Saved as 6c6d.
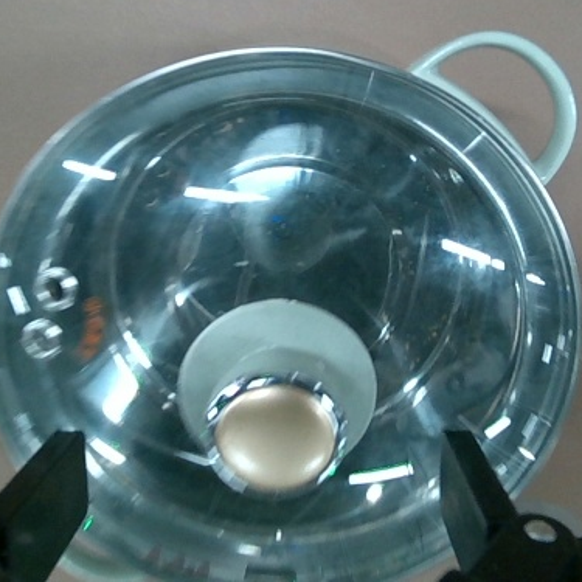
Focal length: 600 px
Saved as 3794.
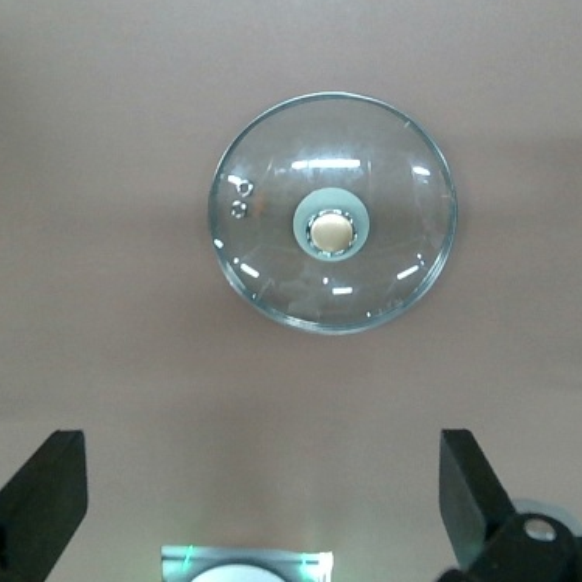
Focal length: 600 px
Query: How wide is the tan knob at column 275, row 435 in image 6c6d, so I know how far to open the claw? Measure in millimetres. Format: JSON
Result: {"estimate_mm": 36}
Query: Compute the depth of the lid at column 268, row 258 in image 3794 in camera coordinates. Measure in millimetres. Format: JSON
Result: {"estimate_mm": 593}
